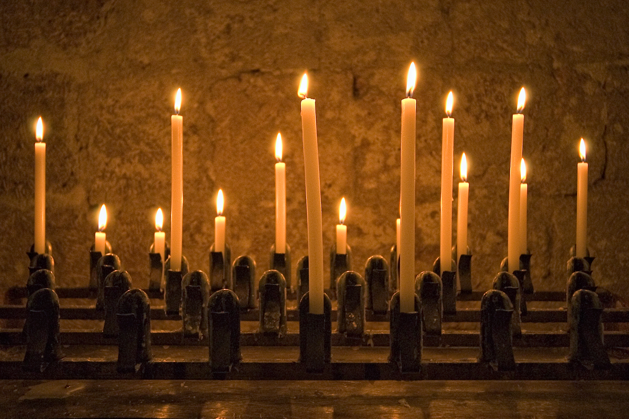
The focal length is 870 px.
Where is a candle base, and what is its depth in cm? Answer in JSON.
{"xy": [224, 332], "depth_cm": 77.2}
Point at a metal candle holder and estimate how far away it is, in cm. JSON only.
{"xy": [315, 335], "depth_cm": 77.1}
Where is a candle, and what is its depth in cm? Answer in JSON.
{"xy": [407, 198], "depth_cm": 75.8}
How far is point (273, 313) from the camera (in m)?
0.846
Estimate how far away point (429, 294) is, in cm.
84.5
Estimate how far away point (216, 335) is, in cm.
77.1
